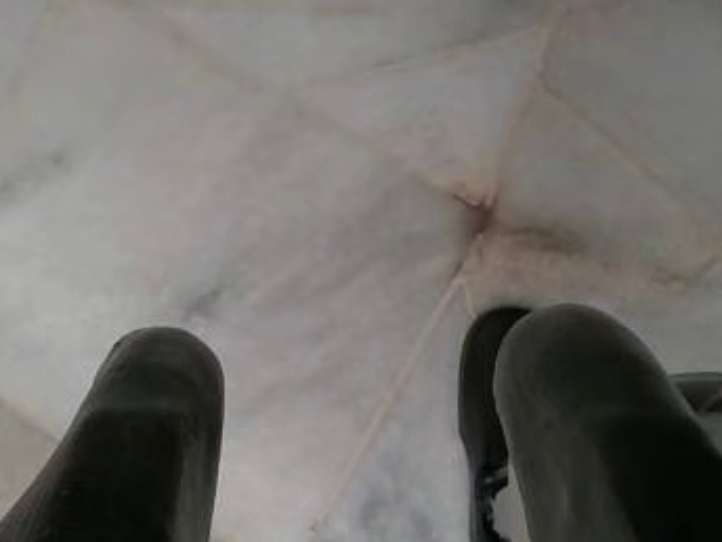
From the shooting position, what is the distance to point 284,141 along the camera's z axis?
25.54 inches

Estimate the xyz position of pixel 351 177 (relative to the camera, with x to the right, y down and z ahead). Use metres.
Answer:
(-0.008, -0.069, 0.646)

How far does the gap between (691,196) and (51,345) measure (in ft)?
1.636

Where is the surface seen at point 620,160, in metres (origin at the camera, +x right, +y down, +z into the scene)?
(0.185, -0.078, 0.633)

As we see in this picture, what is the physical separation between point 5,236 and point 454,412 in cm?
38.0

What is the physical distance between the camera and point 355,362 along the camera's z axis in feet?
2.133

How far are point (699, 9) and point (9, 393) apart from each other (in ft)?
1.958

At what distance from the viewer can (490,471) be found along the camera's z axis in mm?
643

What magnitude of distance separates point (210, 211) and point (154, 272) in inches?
2.59

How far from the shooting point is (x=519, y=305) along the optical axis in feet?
2.097

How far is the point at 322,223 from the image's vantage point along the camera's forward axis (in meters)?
0.649

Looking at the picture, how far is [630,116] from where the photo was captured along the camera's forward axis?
0.631 m

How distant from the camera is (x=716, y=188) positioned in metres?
0.630

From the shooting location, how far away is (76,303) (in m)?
0.668

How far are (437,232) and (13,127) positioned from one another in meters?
0.341

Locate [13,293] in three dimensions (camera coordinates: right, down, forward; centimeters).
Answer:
(-28.0, 1.8, 67.2)

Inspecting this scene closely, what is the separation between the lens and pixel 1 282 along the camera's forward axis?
2.208ft

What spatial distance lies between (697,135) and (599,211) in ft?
0.279
